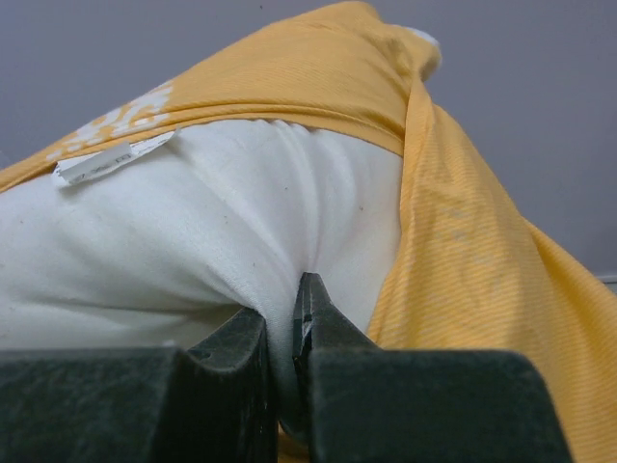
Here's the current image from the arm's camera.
- the depth at the spot at pixel (172,183)?
A. 129 mm
B. 83 mm
- A
- The spot at pixel (282,285): more than 60 mm from the lens or not?
A. No
B. Yes
- B
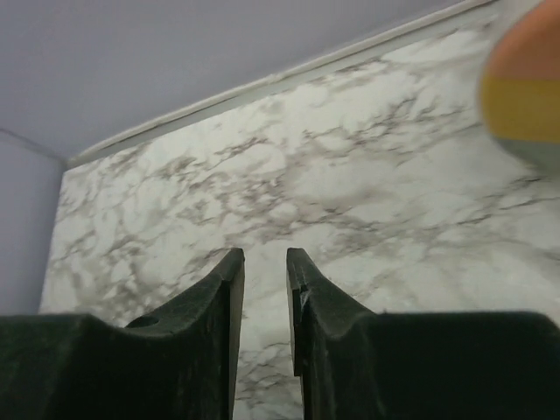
- the depth at the spot at pixel (179,403)?
A. 120 mm
B. 235 mm
C. 459 mm
D. 61 mm
- D
- The spot at pixel (327,213): more than 860 mm from the lens or not?
A. No
B. Yes
- A
